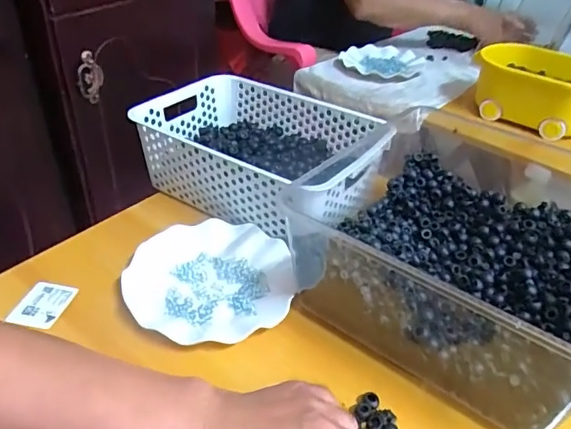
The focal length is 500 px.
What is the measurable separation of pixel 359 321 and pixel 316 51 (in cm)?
96.6

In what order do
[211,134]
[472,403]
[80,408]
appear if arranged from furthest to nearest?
[211,134] > [472,403] > [80,408]

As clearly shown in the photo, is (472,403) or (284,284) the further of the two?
(284,284)

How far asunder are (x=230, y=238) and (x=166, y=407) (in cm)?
29.5

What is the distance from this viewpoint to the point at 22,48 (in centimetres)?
84.4

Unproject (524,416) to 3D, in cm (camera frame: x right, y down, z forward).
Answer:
(19.1, 16.1, 40.3)

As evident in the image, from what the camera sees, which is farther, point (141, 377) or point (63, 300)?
point (63, 300)

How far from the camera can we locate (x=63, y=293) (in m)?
0.551

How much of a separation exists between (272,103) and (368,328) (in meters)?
0.404

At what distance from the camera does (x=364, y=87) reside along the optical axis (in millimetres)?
1074

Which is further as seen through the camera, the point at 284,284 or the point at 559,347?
the point at 284,284

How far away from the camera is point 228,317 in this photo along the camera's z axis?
1.715 feet

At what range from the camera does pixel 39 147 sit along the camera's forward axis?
0.808 meters

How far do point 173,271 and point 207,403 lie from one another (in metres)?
0.249

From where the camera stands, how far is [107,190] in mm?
1069

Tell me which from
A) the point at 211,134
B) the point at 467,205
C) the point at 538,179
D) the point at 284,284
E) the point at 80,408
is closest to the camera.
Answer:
the point at 80,408

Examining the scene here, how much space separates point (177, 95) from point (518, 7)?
1.081 metres

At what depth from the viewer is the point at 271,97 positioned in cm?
75.3

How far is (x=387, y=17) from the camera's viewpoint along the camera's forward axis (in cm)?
124.4

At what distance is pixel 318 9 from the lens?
136.1cm

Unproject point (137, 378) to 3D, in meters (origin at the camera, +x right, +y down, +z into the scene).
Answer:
(-0.100, 0.111, 0.342)

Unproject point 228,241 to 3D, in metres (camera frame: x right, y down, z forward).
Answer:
(-0.068, 0.033, 0.608)

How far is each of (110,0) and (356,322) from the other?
0.683 meters
